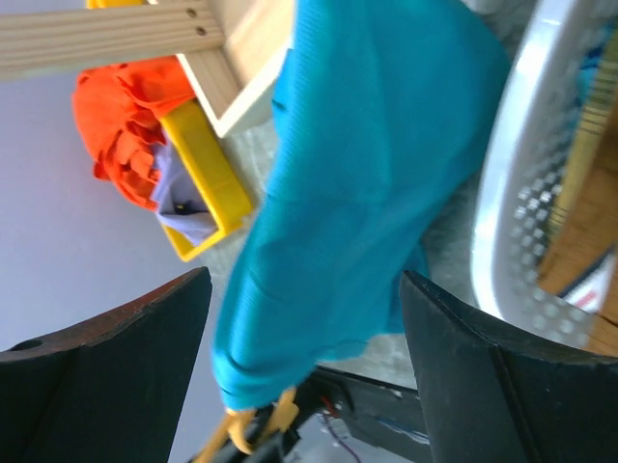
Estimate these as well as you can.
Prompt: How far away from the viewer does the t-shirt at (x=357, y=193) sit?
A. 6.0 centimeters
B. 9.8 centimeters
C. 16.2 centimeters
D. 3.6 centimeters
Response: C

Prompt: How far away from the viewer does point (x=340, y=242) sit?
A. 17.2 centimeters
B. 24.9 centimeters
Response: A

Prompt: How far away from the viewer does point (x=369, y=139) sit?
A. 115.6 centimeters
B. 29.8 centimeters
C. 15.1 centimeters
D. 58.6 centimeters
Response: C

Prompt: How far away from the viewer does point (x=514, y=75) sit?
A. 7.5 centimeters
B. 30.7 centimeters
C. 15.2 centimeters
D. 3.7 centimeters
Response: C

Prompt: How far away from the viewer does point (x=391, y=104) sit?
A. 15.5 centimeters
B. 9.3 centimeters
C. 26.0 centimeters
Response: A

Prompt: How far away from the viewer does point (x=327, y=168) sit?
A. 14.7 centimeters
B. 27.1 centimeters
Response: A

